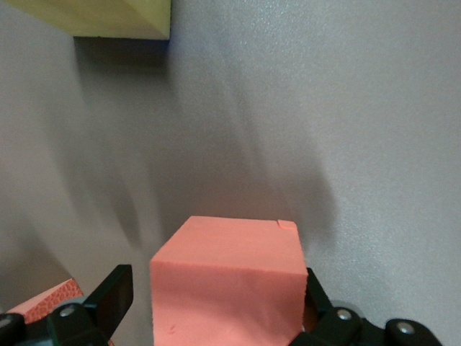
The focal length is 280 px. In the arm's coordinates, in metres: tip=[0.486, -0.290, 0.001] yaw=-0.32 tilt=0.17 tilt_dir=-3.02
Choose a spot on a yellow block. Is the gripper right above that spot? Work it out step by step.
Yellow block: pixel (87, 18)
Going straight down, the gripper lands at: (215, 281)
Gap right in the image ≈ -0.052 m
Gap up in the image ≈ 0.141 m
Image right, in the arm's axes = (cos(yaw), sin(yaw)) = (cos(-0.32), sin(-0.32)) = (0.949, -0.315)
Image up, in the arm's axes = (-sin(yaw), cos(yaw)) = (0.315, 0.949)
Move = gap right × image right + gap up × image up = -0.052 × (0.949, -0.315) + 0.141 × (0.315, 0.949) = (-0.005, 0.150) m
Goal = tip + move = (0.486, -0.290) + (-0.005, 0.150) = (0.481, -0.140) m
Distance to move = √((-0.005)² + 0.150²) = 0.150 m
Lined up (within 0.02 m)? 0.150 ≥ 0.02, so no
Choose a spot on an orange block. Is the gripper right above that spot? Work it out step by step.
Orange block: pixel (229, 277)
Going straight down, the gripper lands at: (215, 281)
Gap right in the image ≈ 0.017 m
Gap up in the image ≈ 0.032 m
Image right, in the arm's axes = (cos(yaw), sin(yaw)) = (cos(-0.32), sin(-0.32)) = (0.949, -0.315)
Image up, in the arm's axes = (-sin(yaw), cos(yaw)) = (0.315, 0.949)
Move = gap right × image right + gap up × image up = 0.017 × (0.949, -0.315) + 0.032 × (0.315, 0.949) = (0.026, 0.025) m
Goal = tip + move = (0.486, -0.290) + (0.026, 0.025) = (0.512, -0.265) m
Distance to move = √(0.026² + 0.025²) = 0.036 m
Lined up (within 0.02 m)? 0.036 ≥ 0.02, so no
